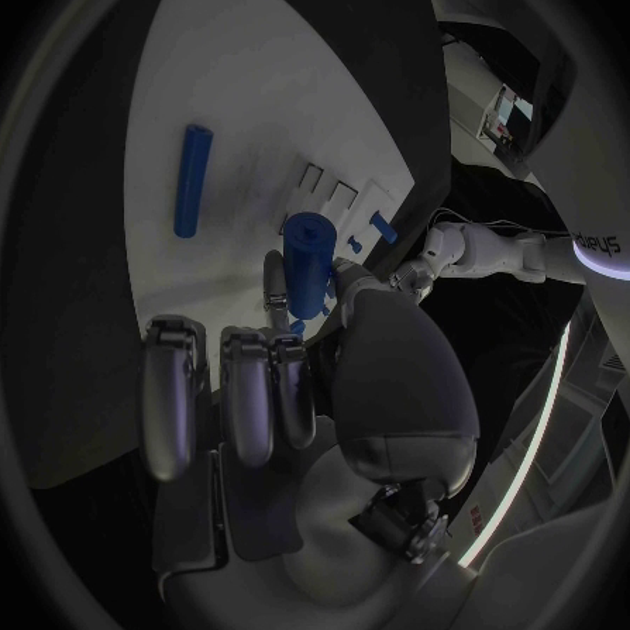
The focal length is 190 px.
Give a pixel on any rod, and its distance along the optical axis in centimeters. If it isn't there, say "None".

(195, 181), 8cm

